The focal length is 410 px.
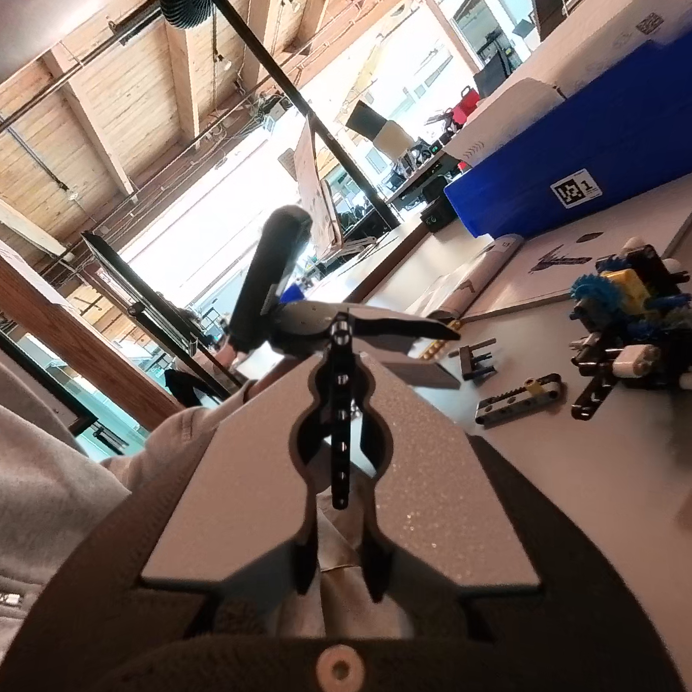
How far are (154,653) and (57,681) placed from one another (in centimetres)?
1.3

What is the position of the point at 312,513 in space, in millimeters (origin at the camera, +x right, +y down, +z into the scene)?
(-6, 32, 71)

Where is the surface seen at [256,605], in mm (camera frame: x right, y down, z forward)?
(-15, 44, 63)

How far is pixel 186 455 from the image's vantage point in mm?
85

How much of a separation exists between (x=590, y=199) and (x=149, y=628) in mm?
464

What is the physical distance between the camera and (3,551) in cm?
20.9

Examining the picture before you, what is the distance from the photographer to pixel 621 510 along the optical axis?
0.15m

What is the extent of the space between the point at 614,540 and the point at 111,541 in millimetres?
168

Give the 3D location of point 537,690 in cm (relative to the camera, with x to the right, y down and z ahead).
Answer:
(2.3, 4.1, 4.4)

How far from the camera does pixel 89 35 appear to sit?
3596 millimetres

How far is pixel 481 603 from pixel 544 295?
323 millimetres

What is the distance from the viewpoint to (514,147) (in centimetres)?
41.0

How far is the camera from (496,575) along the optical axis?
0.200 feet

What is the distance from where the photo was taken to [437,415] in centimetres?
9.9

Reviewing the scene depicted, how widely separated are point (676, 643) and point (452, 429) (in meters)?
0.10

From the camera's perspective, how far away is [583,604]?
0.06 m

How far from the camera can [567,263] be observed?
353mm
